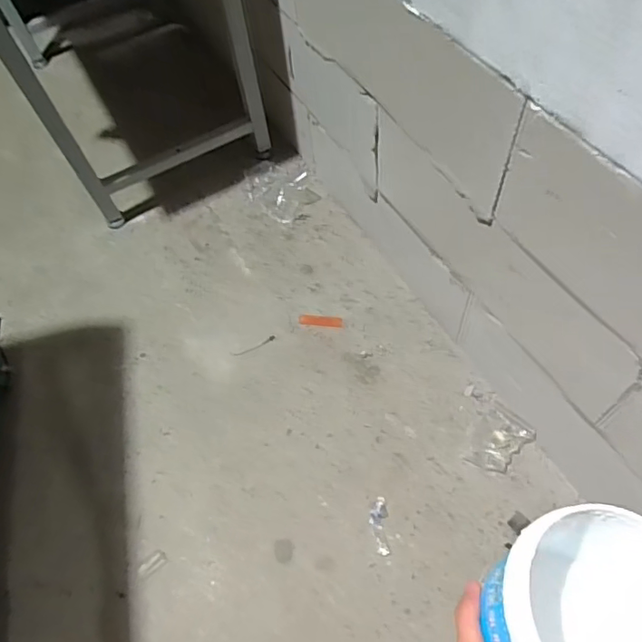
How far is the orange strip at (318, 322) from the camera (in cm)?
119.1
